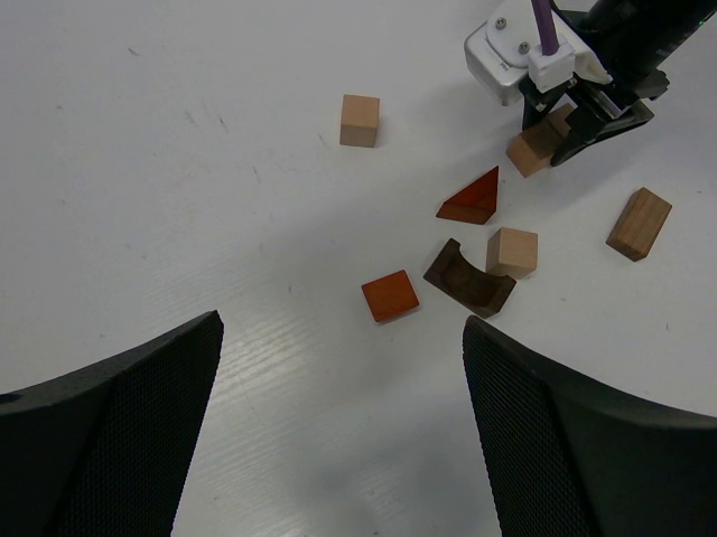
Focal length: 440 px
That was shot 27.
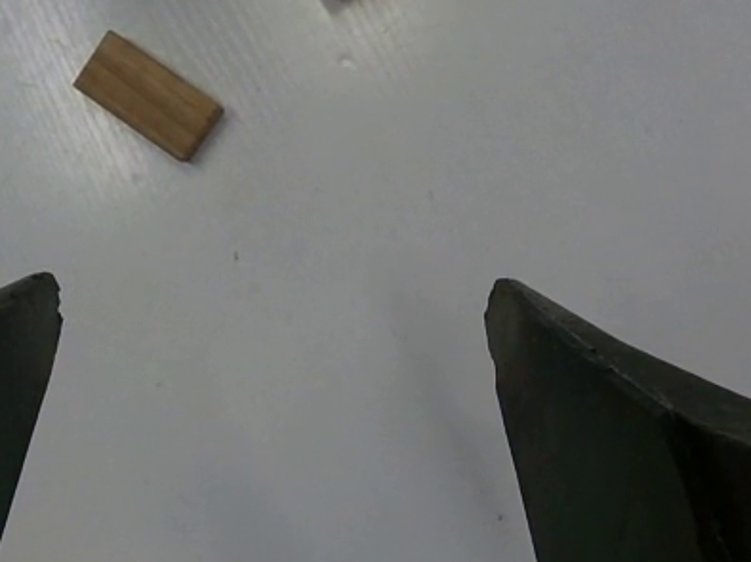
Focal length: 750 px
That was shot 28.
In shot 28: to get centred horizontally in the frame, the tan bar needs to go right.
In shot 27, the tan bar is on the right.
